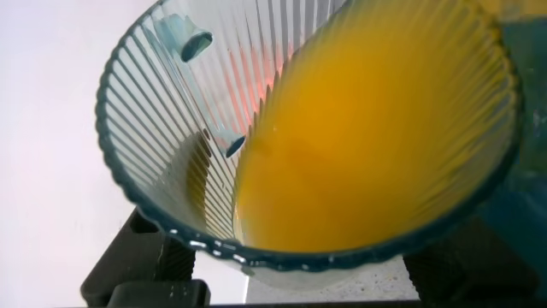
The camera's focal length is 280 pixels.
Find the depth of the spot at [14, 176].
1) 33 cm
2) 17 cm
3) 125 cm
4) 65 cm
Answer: 1)
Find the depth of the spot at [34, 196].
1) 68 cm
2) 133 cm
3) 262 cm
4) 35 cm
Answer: 4)
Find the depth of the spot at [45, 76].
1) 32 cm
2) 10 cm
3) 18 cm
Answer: 1)
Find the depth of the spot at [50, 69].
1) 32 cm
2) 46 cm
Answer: 1)
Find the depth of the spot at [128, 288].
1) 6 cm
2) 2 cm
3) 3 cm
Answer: 1)
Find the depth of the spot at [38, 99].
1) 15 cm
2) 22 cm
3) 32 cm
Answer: 3)
